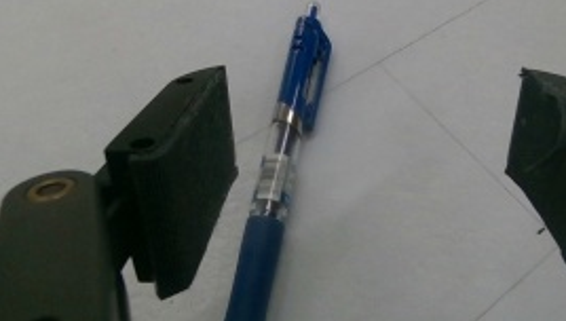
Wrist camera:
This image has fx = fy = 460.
Input: Which of point x=189, y=26 or point x=493, y=201 is the shorter distance from the camera?
Output: Point x=493, y=201
Input: At what distance from the camera does point x=319, y=294 appear?
Output: 0.137 m
Input: How much distance lies between point x=319, y=294 and point x=319, y=195, point to point?
Output: 0.032 m
Input: Depth of point x=319, y=195 from the viewer?
Output: 0.153 m
Input: Measure point x=317, y=262 to point x=529, y=121, straight line.
Output: 0.074 m
